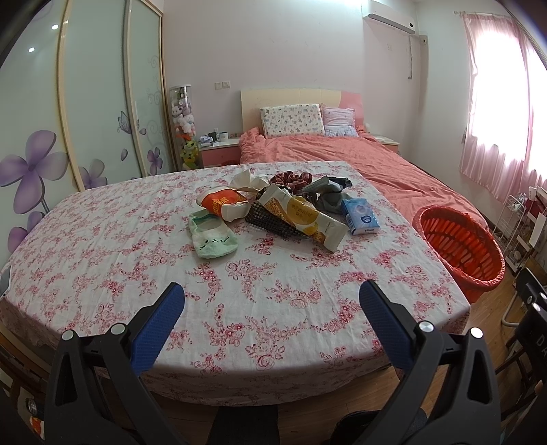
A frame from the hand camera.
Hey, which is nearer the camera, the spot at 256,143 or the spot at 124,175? The spot at 124,175 is nearer.
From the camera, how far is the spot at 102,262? The camera is 11.3 in from the spot at 102,262.
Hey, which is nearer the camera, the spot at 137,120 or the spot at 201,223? The closer one is the spot at 201,223.
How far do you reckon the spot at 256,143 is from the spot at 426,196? About 56.5 in, straight-line.
